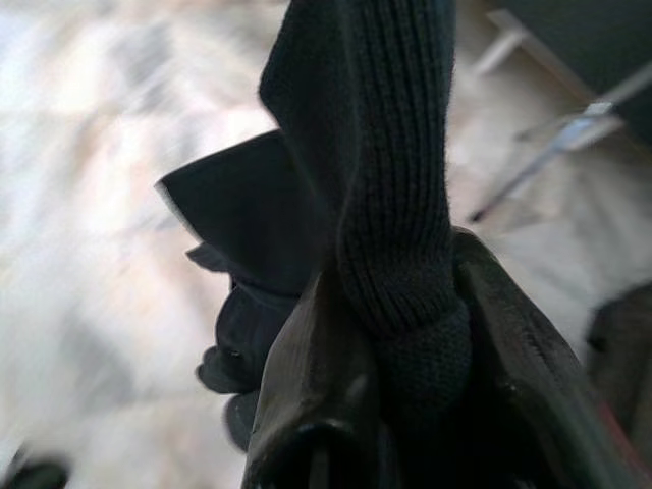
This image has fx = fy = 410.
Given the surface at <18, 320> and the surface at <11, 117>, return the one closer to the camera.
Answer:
surface at <18, 320>
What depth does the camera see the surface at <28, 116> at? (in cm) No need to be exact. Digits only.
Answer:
82
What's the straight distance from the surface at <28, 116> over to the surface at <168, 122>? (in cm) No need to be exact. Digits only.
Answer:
26
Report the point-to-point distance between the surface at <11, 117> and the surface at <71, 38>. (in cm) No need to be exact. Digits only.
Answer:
22
